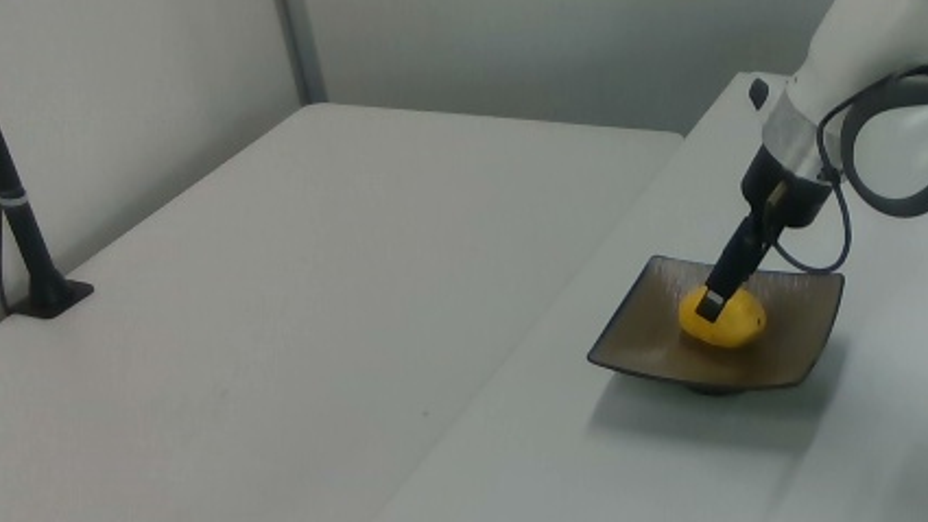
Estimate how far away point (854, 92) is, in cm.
107.6
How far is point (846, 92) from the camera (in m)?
1.08
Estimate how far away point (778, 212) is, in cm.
116.4
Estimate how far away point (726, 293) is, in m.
1.18
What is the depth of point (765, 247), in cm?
120.0
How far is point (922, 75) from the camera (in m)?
1.02
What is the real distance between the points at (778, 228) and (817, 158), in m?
0.12
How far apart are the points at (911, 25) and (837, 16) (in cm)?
6.1
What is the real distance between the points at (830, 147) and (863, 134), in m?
0.12
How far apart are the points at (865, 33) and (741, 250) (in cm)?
21.2
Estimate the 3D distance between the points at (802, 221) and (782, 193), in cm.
3.7
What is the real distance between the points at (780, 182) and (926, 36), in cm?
17.7
